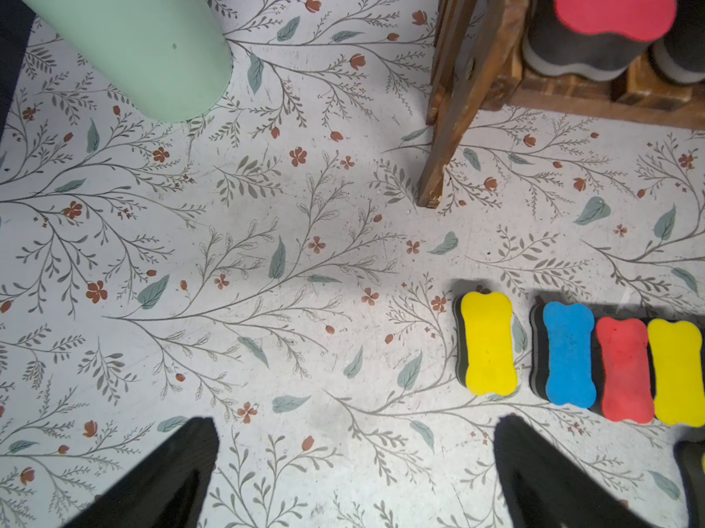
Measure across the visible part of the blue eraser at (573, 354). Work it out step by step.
Physical span ≈ 3.1 cm
Edge pixels: (548, 355), (591, 354)
Apparent span = √((591 − 548)² + (355 − 354)²) = 43 px
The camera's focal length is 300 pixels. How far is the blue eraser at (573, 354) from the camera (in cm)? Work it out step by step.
Depth = focal length × physical span / apparent span = 300 × 3.1 / 43 = 21.6 cm
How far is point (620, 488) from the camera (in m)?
0.224
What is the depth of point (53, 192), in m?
0.272
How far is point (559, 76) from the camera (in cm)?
11.5
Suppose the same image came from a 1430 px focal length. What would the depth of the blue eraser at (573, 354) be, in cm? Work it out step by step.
Depth = focal length × physical span / apparent span = 1430 × 3.1 / 43 = 103.1 cm
